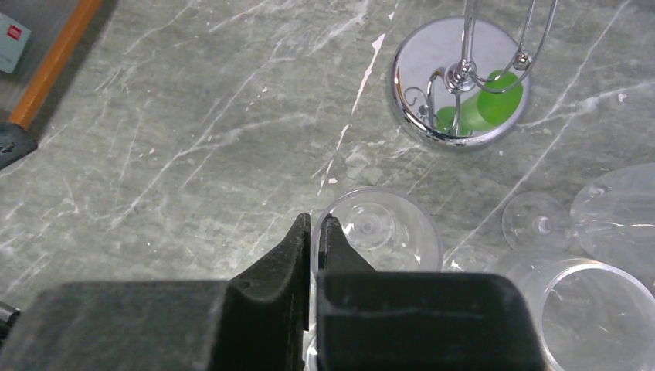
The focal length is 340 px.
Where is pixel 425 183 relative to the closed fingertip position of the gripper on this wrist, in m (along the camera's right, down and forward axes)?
(0.101, -0.019, 0.198)

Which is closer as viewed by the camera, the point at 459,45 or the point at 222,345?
the point at 222,345

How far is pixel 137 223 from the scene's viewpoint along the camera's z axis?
0.360m

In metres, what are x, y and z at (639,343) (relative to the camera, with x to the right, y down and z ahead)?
(0.145, 0.075, 0.157)

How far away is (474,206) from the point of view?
340 mm

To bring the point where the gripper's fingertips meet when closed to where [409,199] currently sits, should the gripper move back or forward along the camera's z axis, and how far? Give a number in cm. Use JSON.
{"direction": "forward", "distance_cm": 19.6}

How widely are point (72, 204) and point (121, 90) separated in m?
0.139

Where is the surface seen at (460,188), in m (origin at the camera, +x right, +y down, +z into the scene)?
(0.131, 0.005, 0.344)

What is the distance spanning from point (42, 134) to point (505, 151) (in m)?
0.518

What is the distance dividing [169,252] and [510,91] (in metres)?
0.395

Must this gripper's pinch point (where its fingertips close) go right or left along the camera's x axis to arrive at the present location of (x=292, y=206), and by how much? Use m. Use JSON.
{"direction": "left", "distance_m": 0.037}

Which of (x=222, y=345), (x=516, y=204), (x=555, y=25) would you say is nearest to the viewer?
(x=222, y=345)

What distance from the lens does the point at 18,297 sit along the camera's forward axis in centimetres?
35.7

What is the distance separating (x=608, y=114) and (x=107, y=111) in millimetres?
548

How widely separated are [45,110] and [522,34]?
21.66 inches

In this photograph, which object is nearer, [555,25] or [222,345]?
[222,345]

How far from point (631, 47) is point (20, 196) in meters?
0.691

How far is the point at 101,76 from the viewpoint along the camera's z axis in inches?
15.33

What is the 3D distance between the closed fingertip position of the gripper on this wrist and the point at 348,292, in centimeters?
11.6

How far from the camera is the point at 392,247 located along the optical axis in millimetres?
343

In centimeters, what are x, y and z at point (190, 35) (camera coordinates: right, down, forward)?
(-16.8, -17.3, 39.0)

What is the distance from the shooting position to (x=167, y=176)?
366mm

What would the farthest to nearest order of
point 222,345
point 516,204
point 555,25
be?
point 555,25 > point 516,204 > point 222,345

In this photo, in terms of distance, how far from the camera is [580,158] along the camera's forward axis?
34.1 centimetres

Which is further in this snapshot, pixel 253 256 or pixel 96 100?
pixel 96 100

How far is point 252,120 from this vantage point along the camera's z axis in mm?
369

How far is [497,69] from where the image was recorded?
337 mm
